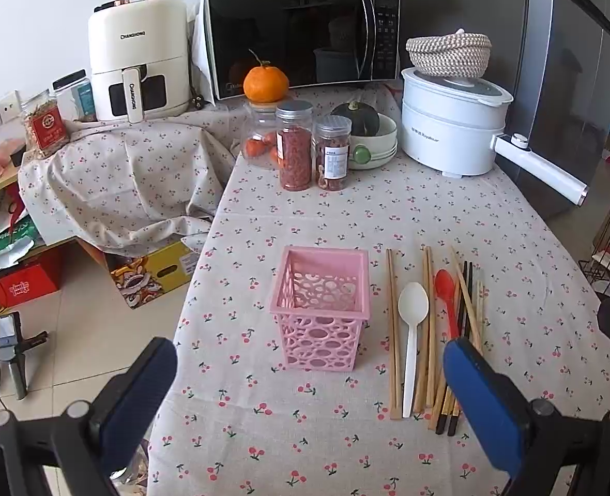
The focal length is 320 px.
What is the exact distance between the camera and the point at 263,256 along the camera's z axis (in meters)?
0.423

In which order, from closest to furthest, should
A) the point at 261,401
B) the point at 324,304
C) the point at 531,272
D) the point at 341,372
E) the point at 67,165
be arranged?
the point at 261,401 < the point at 341,372 < the point at 324,304 < the point at 531,272 < the point at 67,165

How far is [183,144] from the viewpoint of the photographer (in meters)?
0.609

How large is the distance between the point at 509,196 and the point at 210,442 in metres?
0.629

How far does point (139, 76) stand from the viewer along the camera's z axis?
48.8cm

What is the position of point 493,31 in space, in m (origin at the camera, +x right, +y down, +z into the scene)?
(0.448, -0.519, 0.525)

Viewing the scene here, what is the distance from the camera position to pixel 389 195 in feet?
1.726

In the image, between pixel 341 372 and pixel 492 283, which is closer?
pixel 341 372

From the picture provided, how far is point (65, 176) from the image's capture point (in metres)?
0.530

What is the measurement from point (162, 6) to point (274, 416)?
72.6 cm

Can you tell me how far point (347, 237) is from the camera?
449mm

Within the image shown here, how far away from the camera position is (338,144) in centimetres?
48.3

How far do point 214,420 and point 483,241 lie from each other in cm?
43.5

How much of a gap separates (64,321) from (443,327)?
0.916 m

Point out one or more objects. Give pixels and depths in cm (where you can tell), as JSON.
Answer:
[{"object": "pink perforated basket", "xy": [323, 311]}, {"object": "cherry-print tablecloth", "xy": [302, 469], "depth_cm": 22.2}, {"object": "bowl", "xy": [384, 140], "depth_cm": 53.9}, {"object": "air fryer", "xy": [137, 60], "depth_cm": 50.1}, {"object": "microwave", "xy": [302, 40], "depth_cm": 56.9}, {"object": "white spoon", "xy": [411, 334], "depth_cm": 31.9}]

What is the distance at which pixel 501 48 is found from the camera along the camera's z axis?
0.532m

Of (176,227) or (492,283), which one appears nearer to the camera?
(492,283)

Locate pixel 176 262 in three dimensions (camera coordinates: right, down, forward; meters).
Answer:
(-0.318, 0.036, 0.741)
